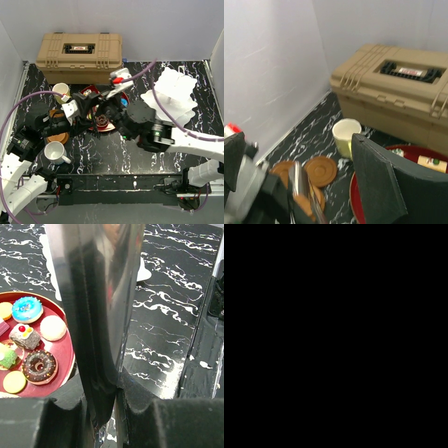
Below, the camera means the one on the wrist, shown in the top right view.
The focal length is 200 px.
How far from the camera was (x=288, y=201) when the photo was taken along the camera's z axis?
0.22m

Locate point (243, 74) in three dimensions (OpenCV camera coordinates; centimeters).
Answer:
(-29.4, -12.2, 61.3)

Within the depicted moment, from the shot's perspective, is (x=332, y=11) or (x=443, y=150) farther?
(x=332, y=11)

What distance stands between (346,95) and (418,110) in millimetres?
215

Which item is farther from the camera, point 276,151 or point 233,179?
point 276,151

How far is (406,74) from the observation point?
569mm

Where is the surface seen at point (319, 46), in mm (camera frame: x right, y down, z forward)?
(-72, -284, 878)

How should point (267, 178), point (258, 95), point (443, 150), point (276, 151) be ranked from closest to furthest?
point (267, 178) < point (443, 150) < point (258, 95) < point (276, 151)

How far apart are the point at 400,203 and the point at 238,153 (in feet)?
0.34

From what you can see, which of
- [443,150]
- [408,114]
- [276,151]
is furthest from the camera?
[276,151]

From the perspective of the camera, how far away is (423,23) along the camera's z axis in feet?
2.11

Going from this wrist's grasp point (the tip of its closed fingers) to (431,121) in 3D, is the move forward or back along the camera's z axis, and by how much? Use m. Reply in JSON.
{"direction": "forward", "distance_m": 0.370}

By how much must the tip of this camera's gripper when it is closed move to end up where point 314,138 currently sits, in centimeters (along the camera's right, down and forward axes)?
(-5.3, 8.0, 59.8)

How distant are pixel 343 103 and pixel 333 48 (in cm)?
29.4

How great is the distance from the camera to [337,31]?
2.671ft

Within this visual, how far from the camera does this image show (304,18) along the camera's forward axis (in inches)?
29.98

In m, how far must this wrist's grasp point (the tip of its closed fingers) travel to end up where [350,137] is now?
0.45

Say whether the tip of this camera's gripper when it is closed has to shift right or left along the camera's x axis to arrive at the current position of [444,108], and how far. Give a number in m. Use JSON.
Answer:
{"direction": "right", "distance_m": 0.269}

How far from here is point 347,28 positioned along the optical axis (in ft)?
2.57

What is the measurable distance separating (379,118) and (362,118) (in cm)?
7.1

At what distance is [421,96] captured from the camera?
511mm

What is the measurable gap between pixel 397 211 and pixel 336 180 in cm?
55.3

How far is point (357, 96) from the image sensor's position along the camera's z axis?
61.8cm

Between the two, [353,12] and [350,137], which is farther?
[353,12]

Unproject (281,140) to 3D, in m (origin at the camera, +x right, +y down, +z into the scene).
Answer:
(-0.214, 0.111, 0.773)

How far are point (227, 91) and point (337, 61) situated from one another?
0.50 m

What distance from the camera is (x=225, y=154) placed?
4.21 inches
